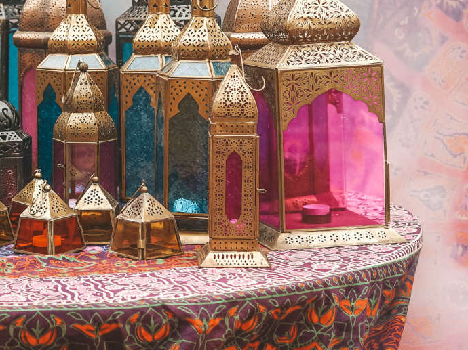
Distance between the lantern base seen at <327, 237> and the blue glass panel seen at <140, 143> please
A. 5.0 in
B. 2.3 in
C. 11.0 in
C
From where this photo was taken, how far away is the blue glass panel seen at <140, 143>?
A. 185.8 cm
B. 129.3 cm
A
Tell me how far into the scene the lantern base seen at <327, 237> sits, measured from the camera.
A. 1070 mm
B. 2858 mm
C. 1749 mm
C
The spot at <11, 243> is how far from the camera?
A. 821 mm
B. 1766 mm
B
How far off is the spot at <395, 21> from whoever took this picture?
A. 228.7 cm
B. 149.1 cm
A
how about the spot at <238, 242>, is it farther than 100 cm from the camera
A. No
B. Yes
B
